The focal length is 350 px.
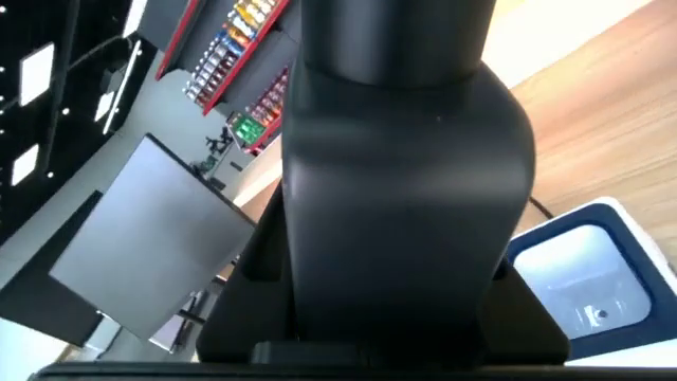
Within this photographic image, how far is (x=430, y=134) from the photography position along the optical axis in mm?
51

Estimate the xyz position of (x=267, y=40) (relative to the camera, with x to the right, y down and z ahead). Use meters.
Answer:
(-0.453, -0.972, 2.254)

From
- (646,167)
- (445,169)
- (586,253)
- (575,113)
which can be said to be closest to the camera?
(445,169)

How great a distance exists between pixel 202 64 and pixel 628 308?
2.68 meters

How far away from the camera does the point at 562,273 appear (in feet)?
0.80

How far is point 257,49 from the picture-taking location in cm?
230.4

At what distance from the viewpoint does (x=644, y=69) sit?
365mm

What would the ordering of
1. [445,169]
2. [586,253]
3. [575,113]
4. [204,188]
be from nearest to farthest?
[445,169]
[586,253]
[575,113]
[204,188]

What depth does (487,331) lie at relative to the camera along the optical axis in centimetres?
7.1

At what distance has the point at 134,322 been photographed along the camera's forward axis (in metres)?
0.91

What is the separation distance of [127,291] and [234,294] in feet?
3.13

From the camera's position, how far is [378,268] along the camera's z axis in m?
0.06

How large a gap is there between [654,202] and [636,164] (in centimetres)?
4.6

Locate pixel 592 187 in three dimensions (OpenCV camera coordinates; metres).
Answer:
(0.250, -0.002, 0.335)

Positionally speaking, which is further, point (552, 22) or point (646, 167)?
point (552, 22)

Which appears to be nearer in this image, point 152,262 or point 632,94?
point 632,94

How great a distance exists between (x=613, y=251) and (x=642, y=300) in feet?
0.11

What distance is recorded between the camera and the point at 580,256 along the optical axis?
0.24 meters

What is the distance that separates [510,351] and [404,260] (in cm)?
3.0

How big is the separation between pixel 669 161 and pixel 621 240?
0.14 metres

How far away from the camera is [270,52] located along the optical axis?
2.29 metres

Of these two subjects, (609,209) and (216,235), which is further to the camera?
(216,235)

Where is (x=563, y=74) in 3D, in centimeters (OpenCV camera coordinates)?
(29.7, -15.1, 45.1)
